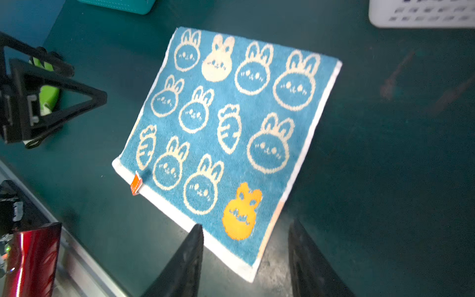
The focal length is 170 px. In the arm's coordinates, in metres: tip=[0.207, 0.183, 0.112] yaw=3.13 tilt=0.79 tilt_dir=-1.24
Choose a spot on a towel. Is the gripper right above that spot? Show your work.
Towel: at (218, 143)
Going straight down, the gripper lands at: (265, 209)
Gap right in the image ≈ -0.059 m
Gap up in the image ≈ 0.075 m
Image right, in the arm's axes = (cos(yaw), sin(yaw)) = (cos(3.13), sin(3.13)) = (-1.000, 0.012)
Image up, in the arm's axes = (-sin(yaw), cos(yaw)) = (-0.012, -1.000)
Move = gap right × image right + gap up × image up = -0.059 × (-1.000, 0.012) + 0.075 × (-0.012, -1.000) = (0.058, -0.076) m
Goal = tip + move = (0.207, 0.183) + (0.058, -0.076) = (0.265, 0.107) m
Length of the move = √(0.058² + (-0.076)²) = 0.096 m
Lined up (within 0.02 m)? 0.096 ≥ 0.02, so no
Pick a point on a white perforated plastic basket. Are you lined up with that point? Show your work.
White perforated plastic basket: at (391, 13)
Going straight down, the gripper lands at: (265, 209)
Gap right in the image ≈ 0.142 m
Gap up in the image ≈ 0.183 m
Image right, in the arm's axes = (cos(yaw), sin(yaw)) = (cos(3.13), sin(3.13)) = (-1.000, 0.012)
Image up, in the arm's axes = (-sin(yaw), cos(yaw)) = (-0.012, -1.000)
Move = gap right × image right + gap up × image up = 0.142 × (-1.000, 0.012) + 0.183 × (-0.012, -1.000) = (-0.144, -0.181) m
Goal = tip + move = (0.207, 0.183) + (-0.144, -0.181) = (0.063, 0.002) m
Length of the move = √((-0.144)² + (-0.181)²) = 0.231 m
Lined up (within 0.02 m)? 0.231 ≥ 0.02, so no
